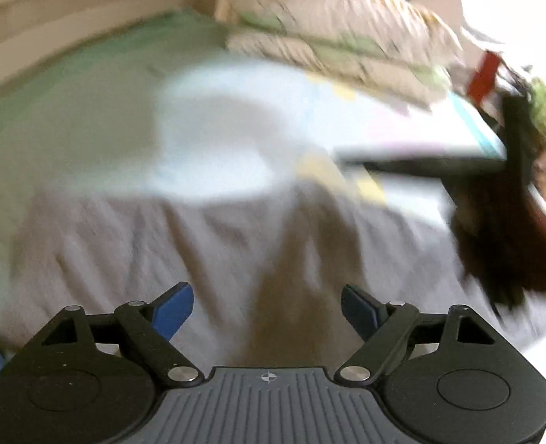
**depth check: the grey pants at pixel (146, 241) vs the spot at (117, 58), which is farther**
The spot at (117, 58) is further away.

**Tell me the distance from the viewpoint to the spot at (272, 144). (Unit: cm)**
Maybe 40.5 cm.

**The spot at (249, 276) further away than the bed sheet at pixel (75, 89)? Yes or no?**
no

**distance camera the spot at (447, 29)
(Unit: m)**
Roughly 0.562 m from the viewpoint.

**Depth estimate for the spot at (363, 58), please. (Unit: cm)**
I'd estimate 66.6 cm.

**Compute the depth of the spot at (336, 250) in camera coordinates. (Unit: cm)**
It's roughly 27.1 cm from the lens.

